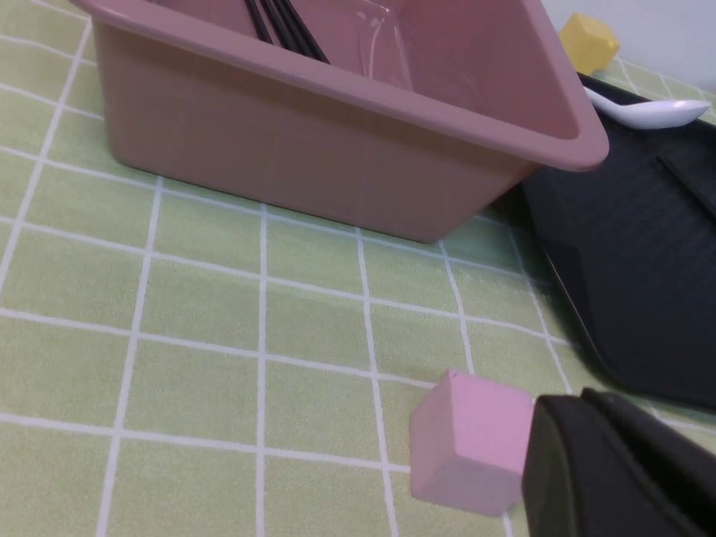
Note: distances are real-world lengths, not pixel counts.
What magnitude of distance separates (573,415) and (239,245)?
20.8 centimetres

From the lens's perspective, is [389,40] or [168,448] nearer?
[168,448]

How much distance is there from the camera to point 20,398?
0.211 metres

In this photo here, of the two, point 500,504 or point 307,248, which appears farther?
point 307,248

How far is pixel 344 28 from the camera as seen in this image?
18.56 inches

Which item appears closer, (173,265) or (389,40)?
(173,265)

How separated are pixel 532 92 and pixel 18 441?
0.882 ft

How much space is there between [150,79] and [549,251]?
220 millimetres

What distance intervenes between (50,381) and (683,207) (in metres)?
0.426

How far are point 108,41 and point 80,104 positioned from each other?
3.62 inches

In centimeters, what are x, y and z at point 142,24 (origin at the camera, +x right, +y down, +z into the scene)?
(-6.9, -7.8, 21.4)

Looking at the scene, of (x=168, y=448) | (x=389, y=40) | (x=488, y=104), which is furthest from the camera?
(x=389, y=40)

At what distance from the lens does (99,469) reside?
206 mm

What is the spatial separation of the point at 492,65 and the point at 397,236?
0.373 feet

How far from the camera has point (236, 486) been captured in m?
0.221

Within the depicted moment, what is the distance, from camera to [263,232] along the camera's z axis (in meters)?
0.306

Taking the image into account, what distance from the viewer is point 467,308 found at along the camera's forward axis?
0.327 m

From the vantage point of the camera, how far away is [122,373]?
231 mm

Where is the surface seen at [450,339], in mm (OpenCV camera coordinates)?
(42, 32, 308)

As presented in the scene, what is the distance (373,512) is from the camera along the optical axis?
0.772 feet

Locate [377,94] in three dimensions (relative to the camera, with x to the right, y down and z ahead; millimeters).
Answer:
(7, -63, 245)

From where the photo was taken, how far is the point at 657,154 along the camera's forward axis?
525mm

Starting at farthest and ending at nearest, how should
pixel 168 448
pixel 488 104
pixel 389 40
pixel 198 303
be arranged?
pixel 389 40
pixel 488 104
pixel 198 303
pixel 168 448
